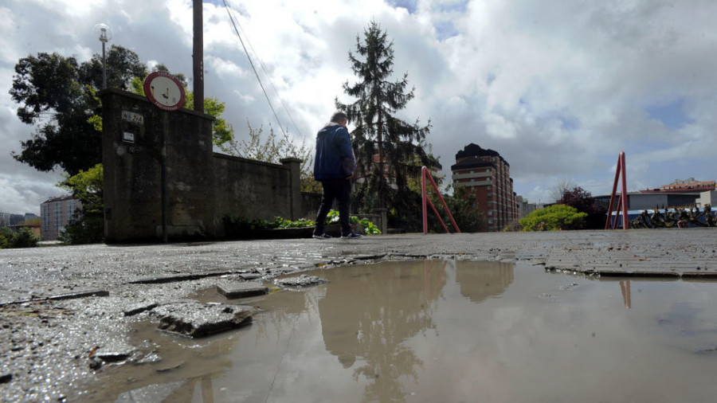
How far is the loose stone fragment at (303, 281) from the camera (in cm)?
216.8
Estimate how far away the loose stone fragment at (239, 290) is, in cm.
187.8
